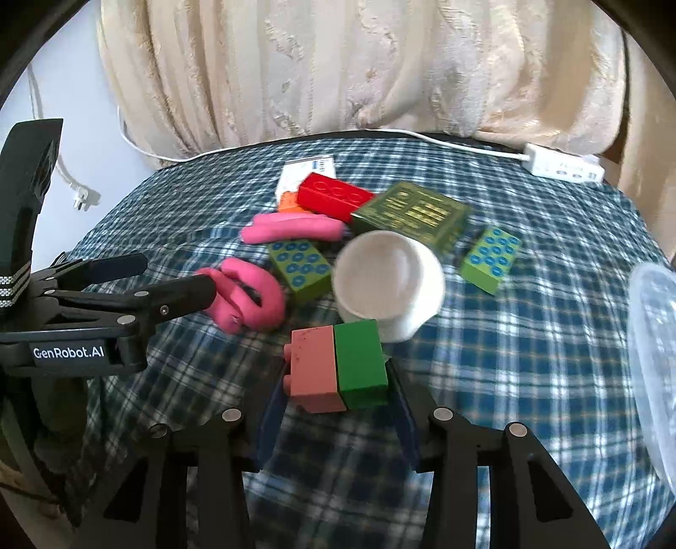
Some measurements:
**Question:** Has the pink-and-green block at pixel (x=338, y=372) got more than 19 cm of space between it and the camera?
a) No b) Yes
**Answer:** a) No

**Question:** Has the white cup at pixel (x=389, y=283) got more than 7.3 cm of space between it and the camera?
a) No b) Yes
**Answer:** b) Yes

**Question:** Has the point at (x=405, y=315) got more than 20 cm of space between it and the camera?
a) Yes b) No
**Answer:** b) No

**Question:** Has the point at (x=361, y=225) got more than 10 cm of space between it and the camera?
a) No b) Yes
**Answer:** b) Yes

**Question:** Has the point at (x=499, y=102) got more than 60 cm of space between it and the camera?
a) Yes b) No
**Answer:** b) No

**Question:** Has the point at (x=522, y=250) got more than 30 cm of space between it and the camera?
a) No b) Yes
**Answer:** a) No

